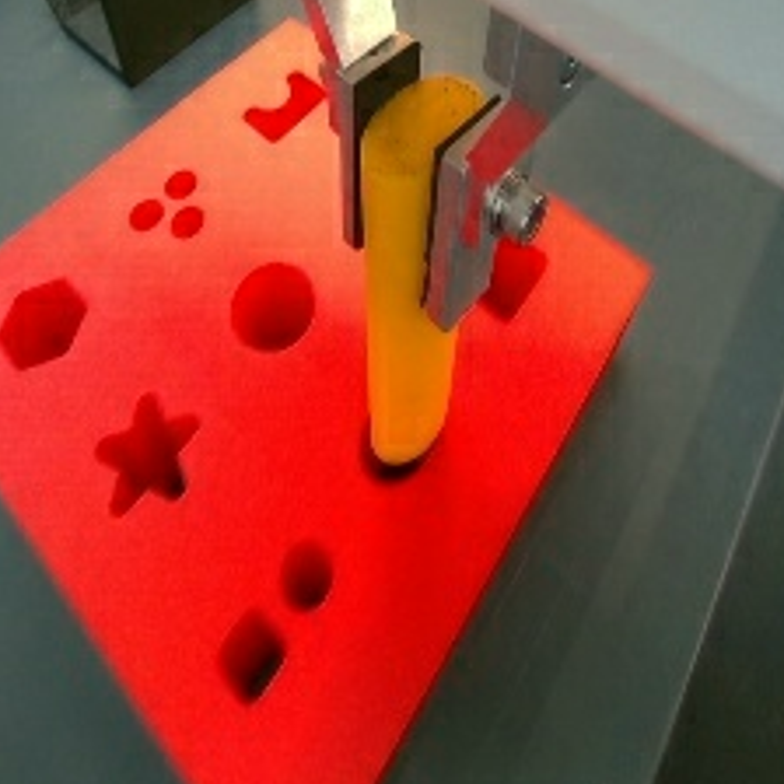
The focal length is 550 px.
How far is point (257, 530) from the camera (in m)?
0.189
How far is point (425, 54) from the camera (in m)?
0.389
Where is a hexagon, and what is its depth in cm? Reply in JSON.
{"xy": [40, 323], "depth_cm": 24.1}
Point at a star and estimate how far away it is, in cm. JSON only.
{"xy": [145, 460], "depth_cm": 21.6}
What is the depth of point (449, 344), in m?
0.168
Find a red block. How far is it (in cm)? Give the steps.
Location: (159, 376)
Opposite edges: (3, 247), (488, 574)
Size in the image = √((488 - 3)² + (574 - 247)²) = 585 px
Real size ≈ 23.1 cm
Distance from the camera = focal length × real size / size in the image = 550 × 23.1 / 585 = 21.7 cm
